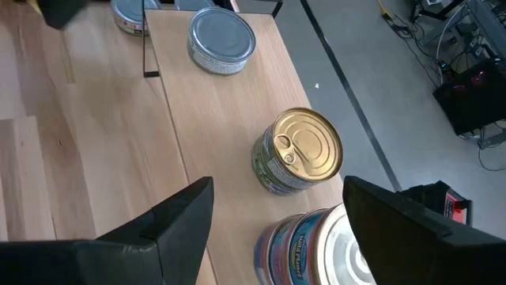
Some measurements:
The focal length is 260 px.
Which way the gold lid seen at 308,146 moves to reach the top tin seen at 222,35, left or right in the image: left.
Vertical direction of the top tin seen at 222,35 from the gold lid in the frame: up
